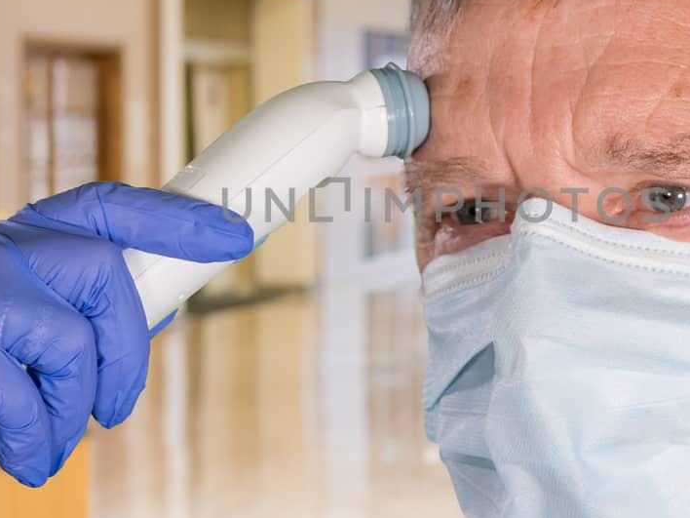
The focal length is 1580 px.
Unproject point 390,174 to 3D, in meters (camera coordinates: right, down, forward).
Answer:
(0.49, -0.91, 16.96)

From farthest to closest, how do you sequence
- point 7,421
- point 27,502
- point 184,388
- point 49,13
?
point 49,13, point 184,388, point 27,502, point 7,421

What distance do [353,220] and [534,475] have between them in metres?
15.3

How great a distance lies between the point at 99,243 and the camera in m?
1.15

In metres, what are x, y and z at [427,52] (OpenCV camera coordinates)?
(0.07, -0.19, 1.43)

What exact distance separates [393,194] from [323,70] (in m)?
14.2

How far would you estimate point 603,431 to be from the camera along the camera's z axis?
51.9 inches

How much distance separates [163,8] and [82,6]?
1.02m

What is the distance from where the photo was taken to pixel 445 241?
146cm

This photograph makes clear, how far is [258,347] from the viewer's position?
11.5 meters

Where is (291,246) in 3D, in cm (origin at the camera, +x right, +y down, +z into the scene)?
(-52, -13, 1569)

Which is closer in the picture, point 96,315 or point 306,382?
point 96,315

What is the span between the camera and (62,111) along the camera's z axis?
1242cm

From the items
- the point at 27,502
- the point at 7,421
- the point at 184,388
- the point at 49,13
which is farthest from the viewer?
the point at 49,13

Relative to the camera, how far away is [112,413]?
122cm

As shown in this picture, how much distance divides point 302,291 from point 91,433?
773 centimetres

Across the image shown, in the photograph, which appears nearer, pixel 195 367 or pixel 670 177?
pixel 670 177

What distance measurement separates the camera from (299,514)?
20.9ft

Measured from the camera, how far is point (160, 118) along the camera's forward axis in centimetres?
1327

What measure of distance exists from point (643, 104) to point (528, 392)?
259 mm

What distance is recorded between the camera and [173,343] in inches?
469

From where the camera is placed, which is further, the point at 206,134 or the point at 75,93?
the point at 206,134

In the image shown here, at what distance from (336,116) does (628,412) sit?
1.16 feet
